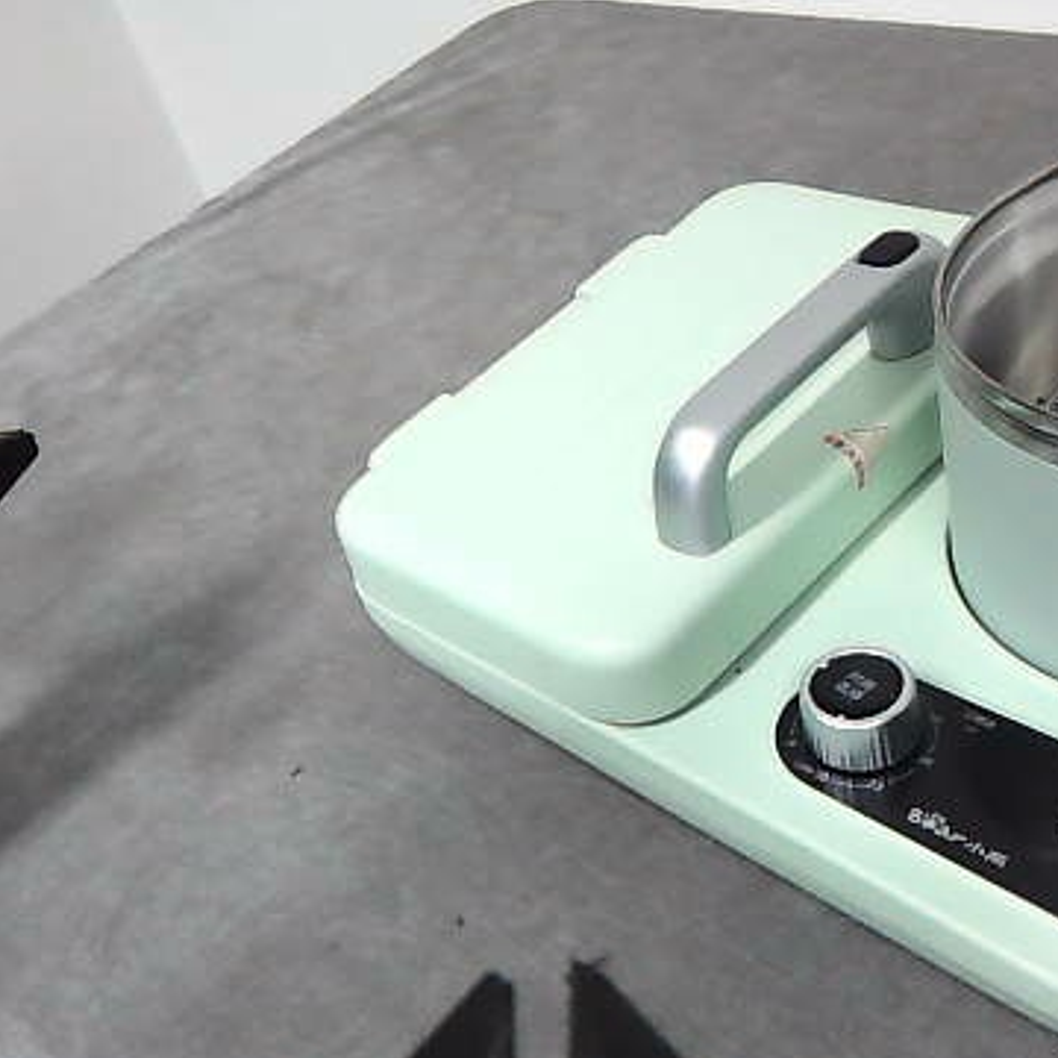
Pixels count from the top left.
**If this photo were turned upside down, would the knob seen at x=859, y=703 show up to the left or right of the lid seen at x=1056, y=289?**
right

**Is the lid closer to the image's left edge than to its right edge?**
no

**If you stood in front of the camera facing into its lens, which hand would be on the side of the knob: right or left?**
left

